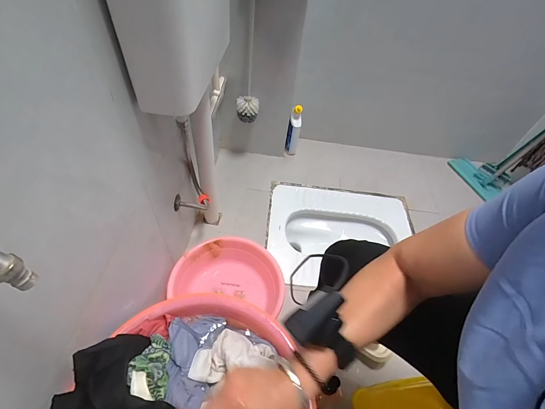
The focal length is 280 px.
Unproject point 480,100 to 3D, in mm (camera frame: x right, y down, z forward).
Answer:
(788, -395, 1075)

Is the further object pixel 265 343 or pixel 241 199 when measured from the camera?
pixel 241 199

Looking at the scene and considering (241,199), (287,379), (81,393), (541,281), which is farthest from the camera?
(241,199)

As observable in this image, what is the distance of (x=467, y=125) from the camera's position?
1.185 m

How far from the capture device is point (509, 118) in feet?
3.883

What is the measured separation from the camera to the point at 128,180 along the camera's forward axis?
504mm

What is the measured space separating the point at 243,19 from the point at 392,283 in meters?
0.809

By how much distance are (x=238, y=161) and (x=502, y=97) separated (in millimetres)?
1036

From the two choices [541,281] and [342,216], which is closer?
[541,281]

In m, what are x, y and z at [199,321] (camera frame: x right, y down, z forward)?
(-0.130, 0.209, 0.506)

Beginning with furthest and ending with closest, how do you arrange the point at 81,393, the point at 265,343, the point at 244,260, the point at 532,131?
the point at 532,131 > the point at 244,260 > the point at 265,343 > the point at 81,393

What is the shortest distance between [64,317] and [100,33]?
39.3cm

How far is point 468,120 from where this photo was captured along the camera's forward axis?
3.831 ft

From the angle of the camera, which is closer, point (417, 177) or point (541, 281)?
point (541, 281)

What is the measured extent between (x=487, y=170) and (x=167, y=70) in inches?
52.25

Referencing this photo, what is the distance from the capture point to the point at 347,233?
3.614ft

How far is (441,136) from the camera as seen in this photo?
1.241 meters

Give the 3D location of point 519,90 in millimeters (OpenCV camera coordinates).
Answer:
(927, -428, 1063)

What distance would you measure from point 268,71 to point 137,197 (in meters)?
0.629

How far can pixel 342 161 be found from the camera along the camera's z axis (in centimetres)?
135.0

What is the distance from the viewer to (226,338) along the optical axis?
47.4cm

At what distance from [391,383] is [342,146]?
960 millimetres

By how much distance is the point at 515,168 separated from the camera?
1.165m
